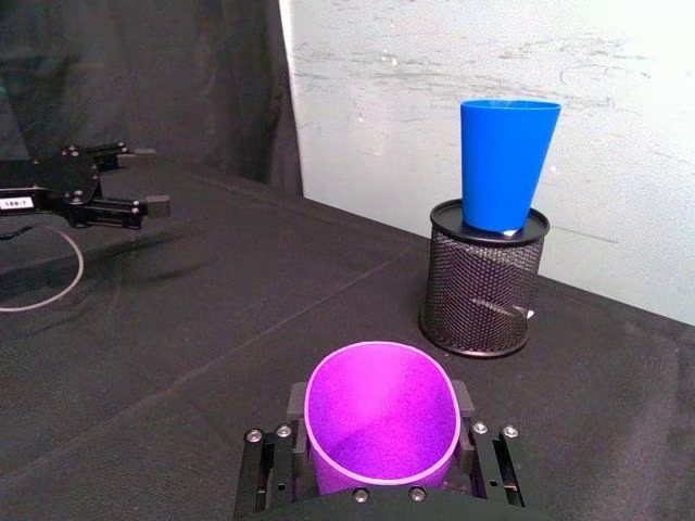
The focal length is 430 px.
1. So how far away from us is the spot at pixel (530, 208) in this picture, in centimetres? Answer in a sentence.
The distance between the lens and the spot at pixel (530, 208) is 32.6 centimetres.
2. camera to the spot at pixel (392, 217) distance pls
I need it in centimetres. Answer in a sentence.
From the viewpoint of this photo, the spot at pixel (392, 217) is 93.0 centimetres away.
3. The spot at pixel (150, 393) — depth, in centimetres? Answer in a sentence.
The camera is separated from the spot at pixel (150, 393) by 29.2 centimetres.
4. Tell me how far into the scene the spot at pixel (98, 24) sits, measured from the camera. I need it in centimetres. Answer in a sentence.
Seen from the camera, the spot at pixel (98, 24) lies at a depth of 73.0 centimetres.
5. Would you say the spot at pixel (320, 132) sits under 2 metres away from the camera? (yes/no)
Yes.
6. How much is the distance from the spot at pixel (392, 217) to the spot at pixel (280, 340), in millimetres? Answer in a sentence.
The spot at pixel (280, 340) lies at a distance from the spot at pixel (392, 217) of about 625 millimetres.
